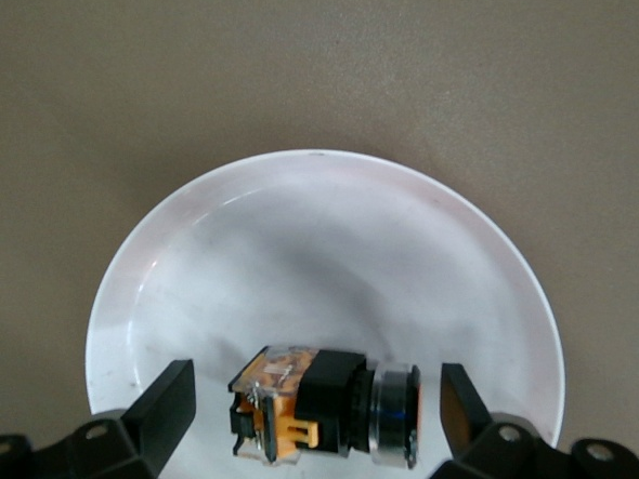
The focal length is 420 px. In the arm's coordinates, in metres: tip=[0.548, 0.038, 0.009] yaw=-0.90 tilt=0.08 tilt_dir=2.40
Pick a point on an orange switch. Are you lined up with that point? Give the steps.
Orange switch: at (325, 406)
Spot straight below the gripper: (321, 373)
Error right in the image ≈ 0.004 m
Error up in the image ≈ 0.000 m
Image right, in the arm's axes = (cos(yaw), sin(yaw)) = (cos(-0.90), sin(-0.90)) = (0.622, -0.783)
Image up, in the arm's axes = (-sin(yaw), cos(yaw)) = (0.783, 0.622)
Move = error right × image right + error up × image up = 0.004 × (0.622, -0.783) + 0.000 × (0.783, 0.622) = (0.002, -0.003) m
New position = tip + move = (0.548, 0.038) + (0.002, -0.003) = (0.550, 0.035) m
Distance to move = √(0.002² + (-0.003)²) = 0.004 m
Lined up (within 0.02 m)? 0.004 < 0.02, so yes
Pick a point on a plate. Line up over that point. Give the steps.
Plate: at (325, 253)
Spot straight below the gripper: (321, 373)
Error right in the image ≈ 0.000 m
Error up in the image ≈ 0.046 m
Image right, in the arm's axes = (cos(yaw), sin(yaw)) = (cos(-0.90), sin(-0.90)) = (0.622, -0.783)
Image up, in the arm's axes = (-sin(yaw), cos(yaw)) = (0.783, 0.622)
Move = error right × image right + error up × image up = 0.000 × (0.622, -0.783) + 0.046 × (0.783, 0.622) = (0.036, 0.029) m
New position = tip + move = (0.548, 0.038) + (0.036, 0.029) = (0.584, 0.067) m
Distance to move = √(0.036² + 0.029²) = 0.046 m
Lined up before the move (within 0.02 m)? 0.046 ≥ 0.02, so no
